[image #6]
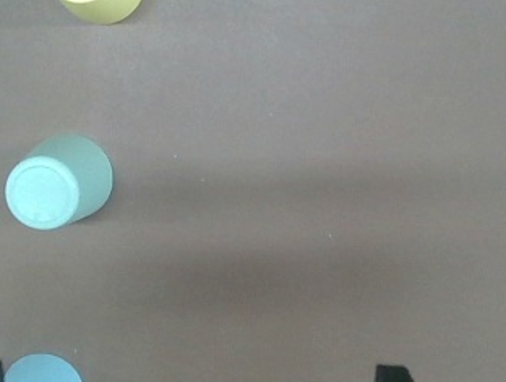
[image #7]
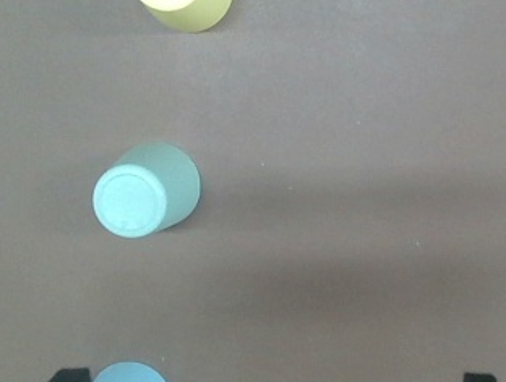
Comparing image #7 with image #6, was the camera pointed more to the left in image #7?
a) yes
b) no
a
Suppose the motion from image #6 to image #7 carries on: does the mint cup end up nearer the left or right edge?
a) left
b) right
b
